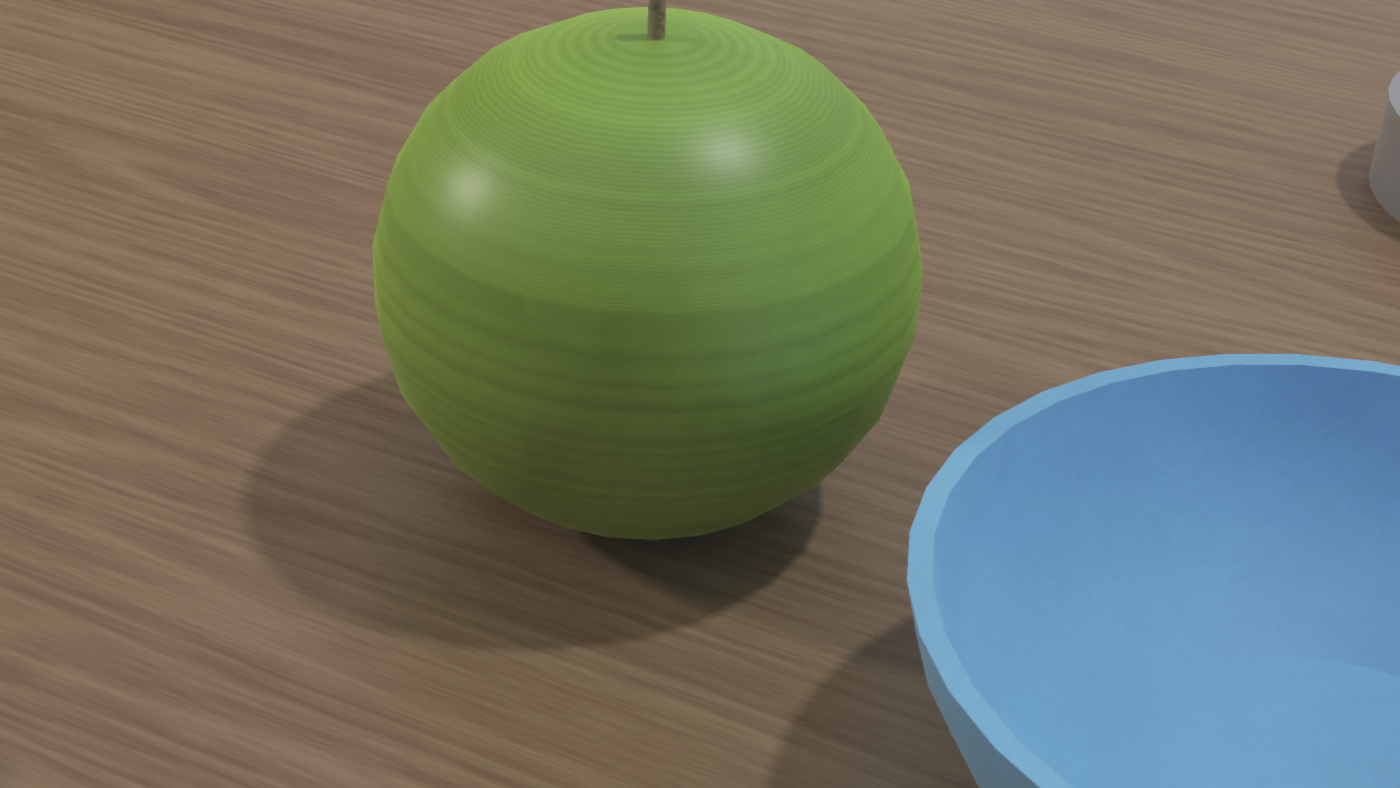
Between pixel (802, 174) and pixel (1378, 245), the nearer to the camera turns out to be pixel (802, 174).
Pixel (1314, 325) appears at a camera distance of 389 mm.
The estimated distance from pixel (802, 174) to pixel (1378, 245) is 175 mm.
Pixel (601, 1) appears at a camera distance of 508 mm.
